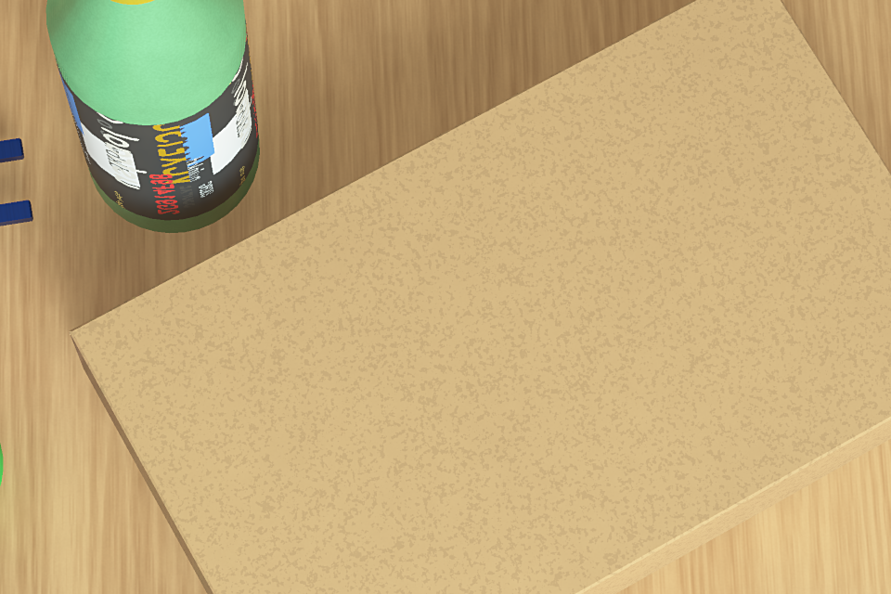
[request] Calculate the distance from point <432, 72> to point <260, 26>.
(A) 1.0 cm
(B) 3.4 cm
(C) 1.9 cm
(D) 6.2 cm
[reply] D
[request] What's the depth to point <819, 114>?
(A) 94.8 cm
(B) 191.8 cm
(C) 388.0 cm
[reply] A
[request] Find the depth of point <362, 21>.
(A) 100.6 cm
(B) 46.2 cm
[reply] A
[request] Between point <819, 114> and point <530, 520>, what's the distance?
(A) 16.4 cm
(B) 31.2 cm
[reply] A
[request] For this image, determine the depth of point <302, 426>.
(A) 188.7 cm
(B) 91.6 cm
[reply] B
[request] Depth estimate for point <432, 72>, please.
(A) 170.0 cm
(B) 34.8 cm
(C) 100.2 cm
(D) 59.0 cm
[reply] C
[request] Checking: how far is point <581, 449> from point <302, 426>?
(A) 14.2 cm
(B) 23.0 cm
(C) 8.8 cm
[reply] C
